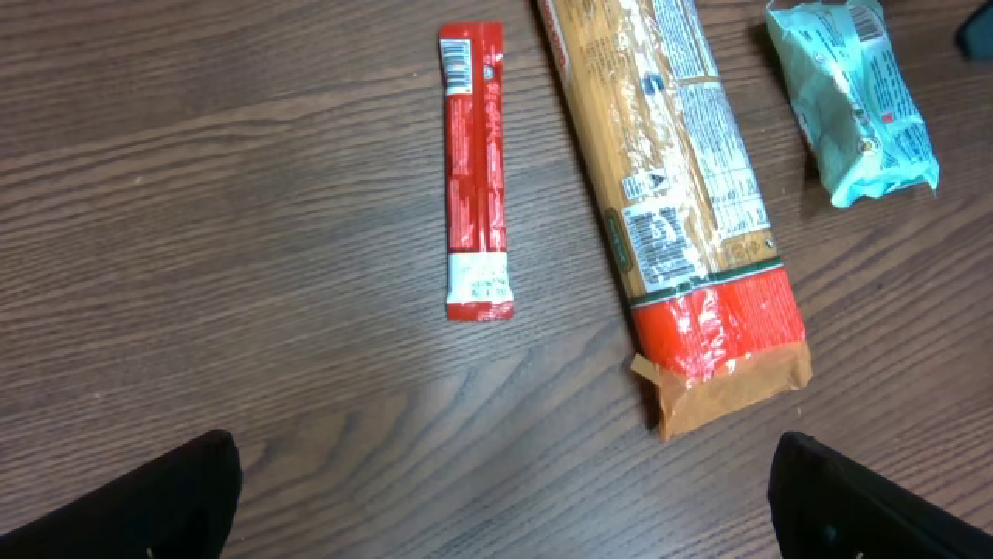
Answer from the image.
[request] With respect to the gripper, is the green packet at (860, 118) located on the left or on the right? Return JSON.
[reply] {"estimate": "right"}
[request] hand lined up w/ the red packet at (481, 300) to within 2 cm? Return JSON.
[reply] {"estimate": false}
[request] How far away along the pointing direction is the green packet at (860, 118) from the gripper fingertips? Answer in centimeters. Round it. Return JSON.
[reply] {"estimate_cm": 21}
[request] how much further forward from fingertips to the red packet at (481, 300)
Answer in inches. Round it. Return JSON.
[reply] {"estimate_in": 6}
